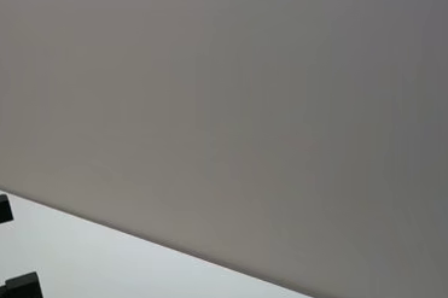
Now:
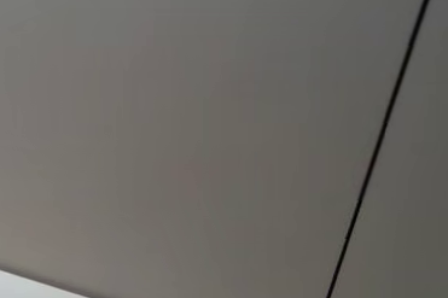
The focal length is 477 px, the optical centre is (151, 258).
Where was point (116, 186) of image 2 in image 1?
[340, 174]
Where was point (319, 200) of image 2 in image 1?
out of view
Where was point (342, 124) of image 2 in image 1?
out of view
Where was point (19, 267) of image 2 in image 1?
[229, 260]
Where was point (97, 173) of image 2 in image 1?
[317, 160]
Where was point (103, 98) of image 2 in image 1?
[328, 76]
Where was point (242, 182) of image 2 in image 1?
out of view
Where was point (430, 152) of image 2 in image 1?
out of view
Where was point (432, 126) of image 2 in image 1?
out of view
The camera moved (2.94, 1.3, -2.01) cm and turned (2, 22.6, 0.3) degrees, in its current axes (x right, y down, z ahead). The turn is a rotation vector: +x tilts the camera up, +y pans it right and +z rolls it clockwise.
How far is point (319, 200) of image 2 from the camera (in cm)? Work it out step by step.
Same point in image 1: out of view, so can't triangulate
Depth ≈ 43.5 cm
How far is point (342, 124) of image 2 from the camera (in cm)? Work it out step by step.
Same point in image 1: out of view, so can't triangulate
Depth ≈ 39.9 cm
